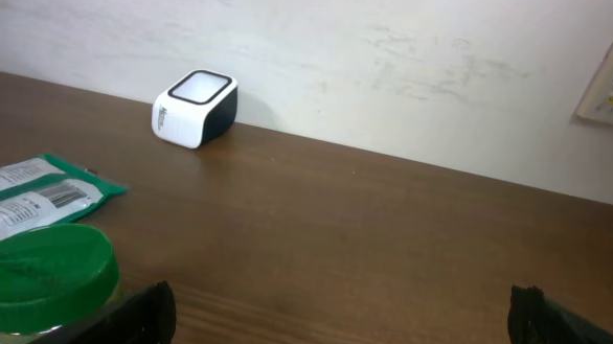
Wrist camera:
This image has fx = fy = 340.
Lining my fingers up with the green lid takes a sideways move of 15.7 centimeters left.
